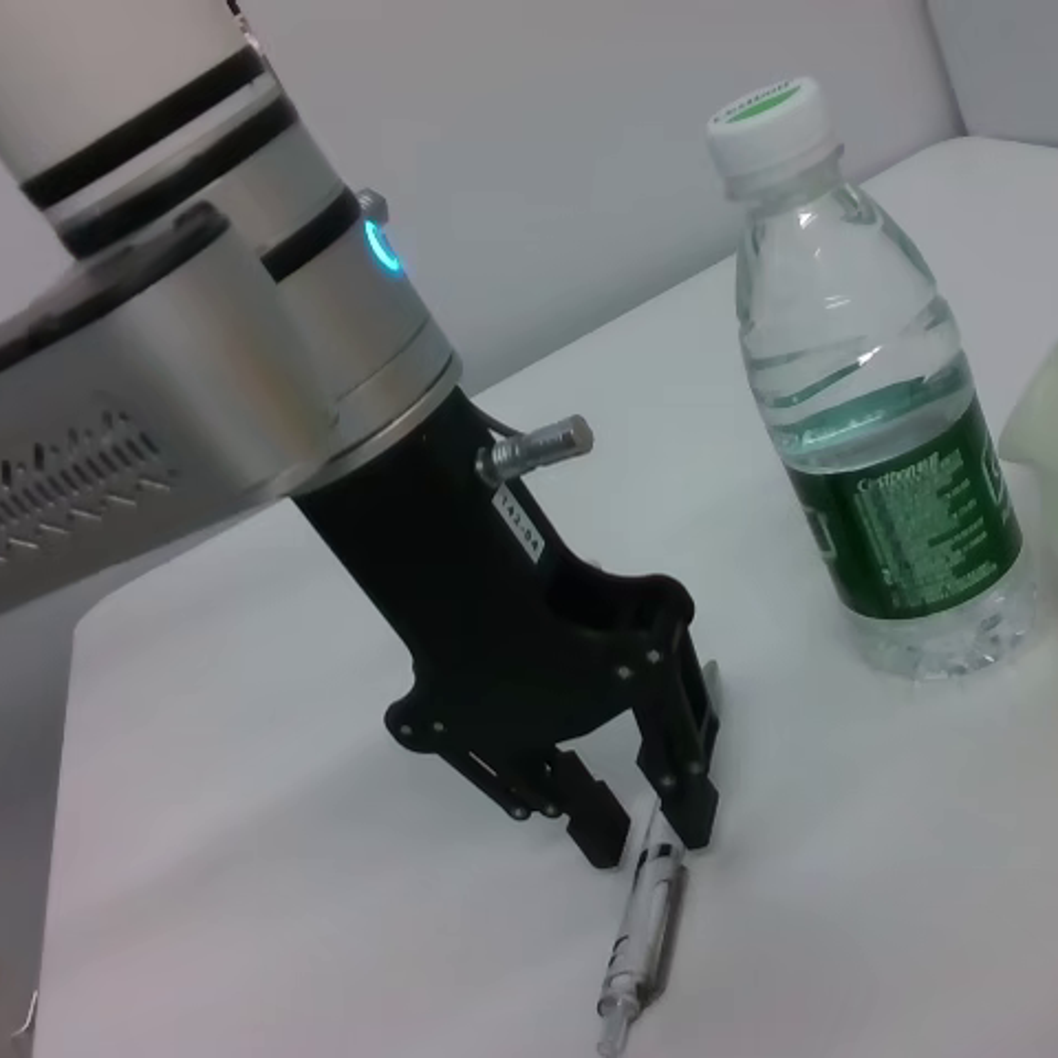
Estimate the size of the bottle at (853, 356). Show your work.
True size ≈ 17.9 cm
Opposite edges: (764, 88), (959, 673)
Size in pixels = sqrt((959 - 764)^2 + (673 - 88)^2) = 617 px
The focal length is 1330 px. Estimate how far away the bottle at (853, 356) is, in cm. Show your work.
Depth = focal length * true size / size in pixels = 1330 * 17.9 / 617 = 38.6 cm
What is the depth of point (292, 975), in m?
0.416
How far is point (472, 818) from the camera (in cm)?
44.5
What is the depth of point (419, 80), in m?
0.745
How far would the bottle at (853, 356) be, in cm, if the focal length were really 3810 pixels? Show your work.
Depth = focal length * true size / size in pixels = 3810 * 17.9 / 617 = 110.5 cm
